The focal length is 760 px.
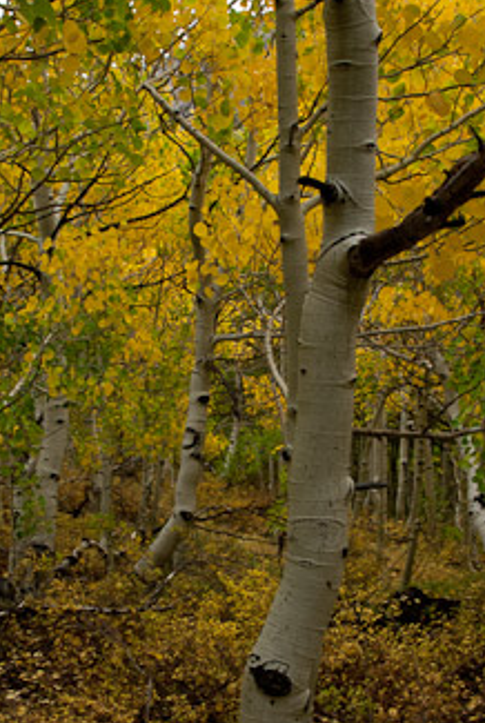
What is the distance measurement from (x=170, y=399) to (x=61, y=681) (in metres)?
3.84

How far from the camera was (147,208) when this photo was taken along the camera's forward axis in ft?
26.5

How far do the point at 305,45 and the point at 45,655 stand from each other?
4.94 m

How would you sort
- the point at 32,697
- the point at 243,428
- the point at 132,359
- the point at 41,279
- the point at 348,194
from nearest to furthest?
1. the point at 348,194
2. the point at 32,697
3. the point at 41,279
4. the point at 132,359
5. the point at 243,428

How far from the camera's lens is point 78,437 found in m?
8.92

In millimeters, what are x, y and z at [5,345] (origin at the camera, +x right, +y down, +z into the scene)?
(-1924, -111, 6118)

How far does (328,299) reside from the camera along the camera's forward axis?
2.19 m

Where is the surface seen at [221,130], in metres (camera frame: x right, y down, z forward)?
(-0.10, -1.06, 3.66)

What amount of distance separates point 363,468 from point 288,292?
16.3 m

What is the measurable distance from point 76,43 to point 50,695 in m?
4.62

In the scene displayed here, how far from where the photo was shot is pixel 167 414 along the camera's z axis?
8.72 m

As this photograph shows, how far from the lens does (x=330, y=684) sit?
5.49 meters

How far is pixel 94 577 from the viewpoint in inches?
317

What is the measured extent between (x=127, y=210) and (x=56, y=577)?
3.67 meters

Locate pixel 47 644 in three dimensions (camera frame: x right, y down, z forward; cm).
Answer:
(-166, 241, 617)

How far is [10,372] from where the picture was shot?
240 inches

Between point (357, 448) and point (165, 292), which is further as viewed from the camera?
point (357, 448)

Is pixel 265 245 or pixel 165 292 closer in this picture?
pixel 265 245

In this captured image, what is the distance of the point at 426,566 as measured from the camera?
11530 millimetres

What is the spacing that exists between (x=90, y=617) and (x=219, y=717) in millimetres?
1873

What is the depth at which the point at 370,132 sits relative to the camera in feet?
7.39

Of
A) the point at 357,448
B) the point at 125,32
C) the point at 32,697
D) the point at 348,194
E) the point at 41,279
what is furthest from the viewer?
the point at 357,448

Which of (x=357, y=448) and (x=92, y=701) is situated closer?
(x=92, y=701)
